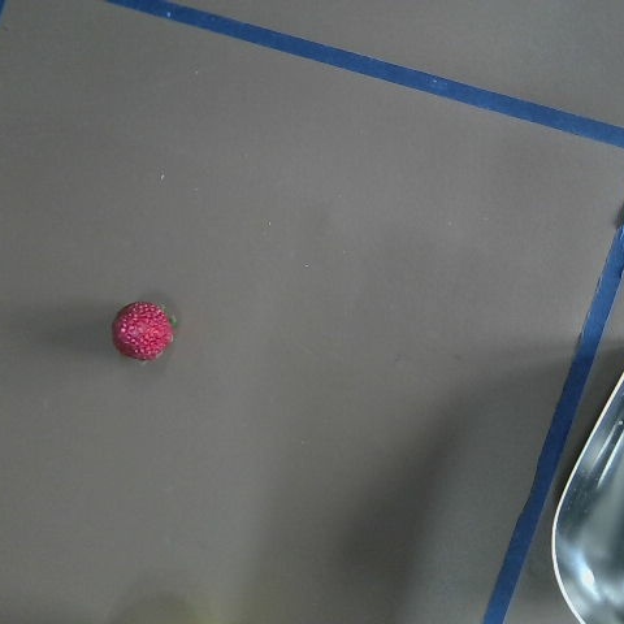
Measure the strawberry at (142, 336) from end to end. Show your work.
Real size ≈ 3.1 cm
Edges: (142, 302), (142, 359)
Size in the image = 359 - 302 = 57 px
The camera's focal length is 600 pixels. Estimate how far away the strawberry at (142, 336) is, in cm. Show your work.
Depth = focal length * real size / size in the image = 600 * 3.1 / 57 = 32.6 cm
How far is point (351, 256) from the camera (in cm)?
33.1
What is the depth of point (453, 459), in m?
0.319
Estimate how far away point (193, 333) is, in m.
0.341
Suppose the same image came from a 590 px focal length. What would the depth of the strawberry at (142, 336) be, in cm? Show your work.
Depth = focal length * real size / size in the image = 590 * 3.1 / 57 = 32.1 cm
